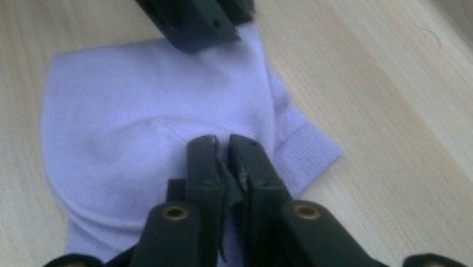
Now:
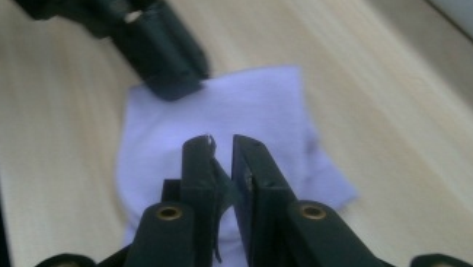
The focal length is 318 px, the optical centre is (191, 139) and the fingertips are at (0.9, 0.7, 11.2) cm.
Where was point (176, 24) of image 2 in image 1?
out of view
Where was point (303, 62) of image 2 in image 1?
[293, 9]
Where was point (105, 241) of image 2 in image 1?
[48, 229]
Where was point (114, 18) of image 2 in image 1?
out of view
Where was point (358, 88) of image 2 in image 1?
[356, 41]
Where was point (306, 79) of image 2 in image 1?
[296, 31]
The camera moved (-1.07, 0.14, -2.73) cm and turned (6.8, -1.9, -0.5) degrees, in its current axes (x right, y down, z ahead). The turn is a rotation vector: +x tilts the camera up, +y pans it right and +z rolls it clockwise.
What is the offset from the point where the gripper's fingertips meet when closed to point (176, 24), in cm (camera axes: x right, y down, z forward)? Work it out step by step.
In image 1: out of view, so can't triangulate
Depth by eye: about 13.5 cm
Right of the camera = (x - centre x) * depth / focal length = (176 - 191) * 13.5 / 318 = -0.6 cm
Down from the camera = (y - centre y) * depth / focal length = (24 - 139) * 13.5 / 318 = -4.9 cm
From the fingertips = (right, down, depth) - fingertips = (-0.6, -4.9, 13.5) - (0.9, 0.7, 11.2) = (-1.5, -5.6, 2.3) cm
Would the fingertips close on that exact spot? no
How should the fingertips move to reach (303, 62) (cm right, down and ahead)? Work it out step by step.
In image 1: (293, 9)
Lens distortion: small
With the camera's turn undone = (293, 9) rotated by (-6.8, 1.9, 0.5) degrees = (301, 51)
Disparity in y = 51 - 62 = -11 px
Pixels from centre = 51 - 139 = -88 px
Depth = (focal length * move down - pixels from centre * move ahead) / disparity = (318 * 0.14 - (-88) * (-2.73)) / (-11) = (44.52 - 240.24) / (-11) = -195.72 / (-11) = 17.8 cm
Right of the camera = (x - centre x) * depth / focal length = (303 - 191) * 17.8 / 318 = 6.3 cm
Down from the camera = (y - centre y) * depth / focal length = (62 - 139) * 17.8 / 318 = -4.3 cm
From the fingertips = (right, down, depth) - fingertips = (6.3, -4.3, 17.8) - (0.9, 0.7, 11.2) = (5.4, -5.0, 6.6) cm
Would the fingertips close on that exact spot? no
